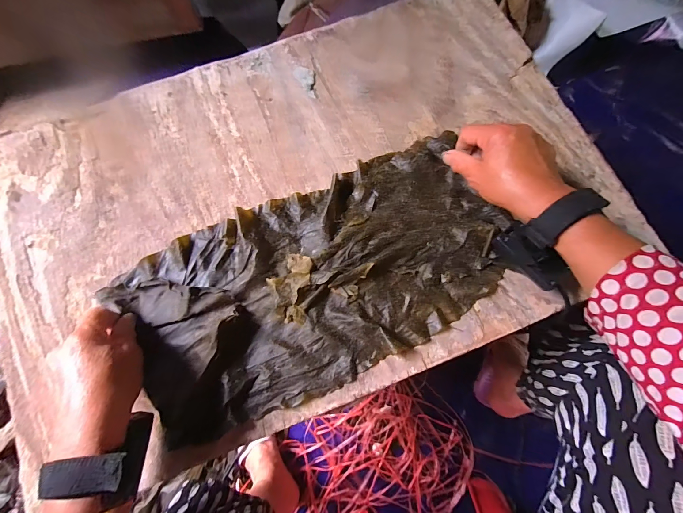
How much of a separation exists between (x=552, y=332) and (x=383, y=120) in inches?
15.54

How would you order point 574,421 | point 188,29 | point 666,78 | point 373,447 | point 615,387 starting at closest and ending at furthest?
point 615,387, point 574,421, point 373,447, point 188,29, point 666,78

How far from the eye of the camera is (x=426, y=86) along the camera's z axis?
16.00 inches

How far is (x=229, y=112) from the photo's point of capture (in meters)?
0.406

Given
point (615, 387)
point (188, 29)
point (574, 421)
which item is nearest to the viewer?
point (615, 387)

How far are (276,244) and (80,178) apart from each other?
0.260m

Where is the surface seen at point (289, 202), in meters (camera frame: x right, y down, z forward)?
(-0.061, -0.063, 0.373)

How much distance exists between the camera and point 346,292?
13.44 inches

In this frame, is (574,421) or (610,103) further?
(610,103)

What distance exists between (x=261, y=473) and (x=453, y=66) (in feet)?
2.446

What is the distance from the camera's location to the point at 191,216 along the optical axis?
1.226ft

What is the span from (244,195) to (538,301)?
348mm

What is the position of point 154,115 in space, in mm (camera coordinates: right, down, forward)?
(-239, -180, 409)

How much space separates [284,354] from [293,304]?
5.3 centimetres

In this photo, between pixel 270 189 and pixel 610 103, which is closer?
pixel 270 189

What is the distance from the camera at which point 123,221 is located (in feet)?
1.236

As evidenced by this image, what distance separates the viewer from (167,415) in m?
0.309

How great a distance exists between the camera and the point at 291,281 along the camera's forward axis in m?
0.343

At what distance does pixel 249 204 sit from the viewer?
0.374m

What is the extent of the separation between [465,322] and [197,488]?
449 millimetres

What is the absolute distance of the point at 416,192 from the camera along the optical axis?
366 mm

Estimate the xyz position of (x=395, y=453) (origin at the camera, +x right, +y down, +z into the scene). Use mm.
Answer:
(122, 442, 718)

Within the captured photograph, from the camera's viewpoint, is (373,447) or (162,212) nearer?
(162,212)
